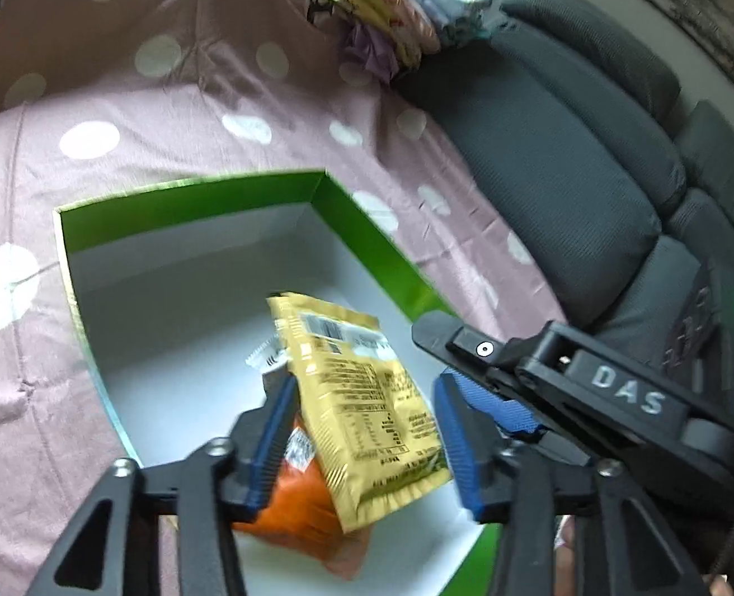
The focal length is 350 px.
Judge whether the grey sofa @ [565, 165] lies more than 80 cm away from the camera. Yes or no?
no

Tell me which of the spot at pixel [182, 482] and the gold snack packet @ [363, 406] is more distant from the lens.
the gold snack packet @ [363, 406]

Give the depth of the green box @ [363, 227] relative to the camera.
about 24.5 cm

How far away from the viewer does the orange packet @ [302, 518] sit?
about 11.8 cm

Based on this photo, what's the distance between the gold snack packet @ [363, 406] and the green box @ [363, 227]?
about 13.9 cm

Kindly provide the distance between the pink polka-dot sheet @ [173, 98] and the grey sofa @ [565, 165].
about 67.0 cm

Which is closest to the camera between the spot at pixel [620, 431] and the pink polka-dot sheet @ [173, 98]?
the spot at pixel [620, 431]

